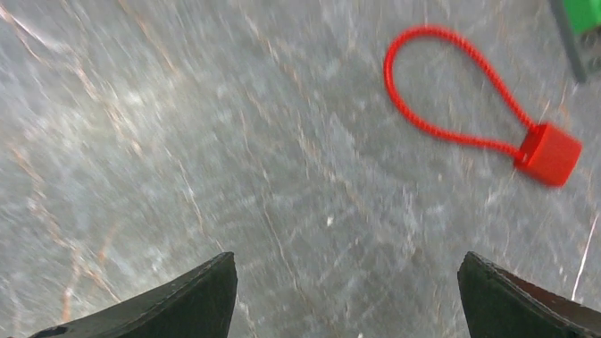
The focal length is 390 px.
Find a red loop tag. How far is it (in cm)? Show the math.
Pixel: (549, 151)
Opposite edges: (524, 141), (574, 168)
Apparent size = sqrt((574 - 524)^2 + (168 - 141)^2) = 57 px
True size: about 3.5 cm
Depth = focal length * true size / apparent size = 390 * 3.5 / 57 = 23.9 cm
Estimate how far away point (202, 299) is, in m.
0.113
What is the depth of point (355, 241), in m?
0.230
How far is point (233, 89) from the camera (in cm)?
20.8
